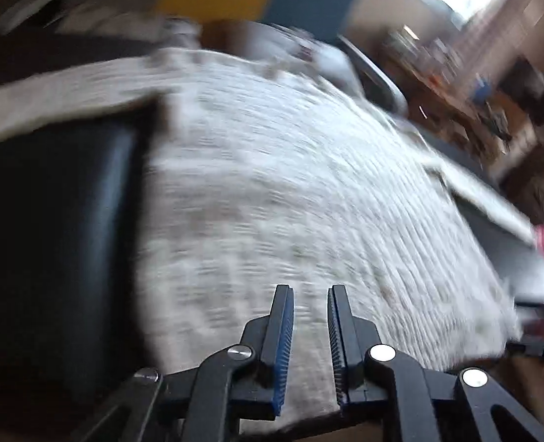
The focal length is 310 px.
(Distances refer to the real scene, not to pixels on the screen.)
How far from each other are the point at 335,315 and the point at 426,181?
1.424 feet

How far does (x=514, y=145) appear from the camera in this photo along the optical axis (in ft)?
5.84

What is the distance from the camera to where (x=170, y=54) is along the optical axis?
38.1cm

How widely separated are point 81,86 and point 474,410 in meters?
0.41

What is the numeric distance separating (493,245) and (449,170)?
188 millimetres

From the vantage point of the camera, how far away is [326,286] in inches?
9.23

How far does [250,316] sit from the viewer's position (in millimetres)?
195

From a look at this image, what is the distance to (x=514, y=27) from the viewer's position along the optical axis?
114.5 centimetres

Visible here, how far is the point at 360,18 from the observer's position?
4.260 ft

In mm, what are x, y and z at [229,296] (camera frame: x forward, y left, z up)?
(198, 29, -50)

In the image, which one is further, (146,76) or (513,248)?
(513,248)

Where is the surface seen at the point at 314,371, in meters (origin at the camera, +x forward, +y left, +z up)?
(0.184, -0.026, -0.100)

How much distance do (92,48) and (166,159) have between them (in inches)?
12.25

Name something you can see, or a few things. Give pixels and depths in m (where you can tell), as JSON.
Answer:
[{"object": "cluttered shelf", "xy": [455, 89]}, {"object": "cream knitted sweater", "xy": [292, 173], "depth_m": 0.326}]

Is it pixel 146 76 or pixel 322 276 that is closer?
pixel 322 276

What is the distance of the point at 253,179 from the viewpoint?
294 mm

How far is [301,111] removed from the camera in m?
0.44

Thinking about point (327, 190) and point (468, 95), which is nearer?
point (327, 190)
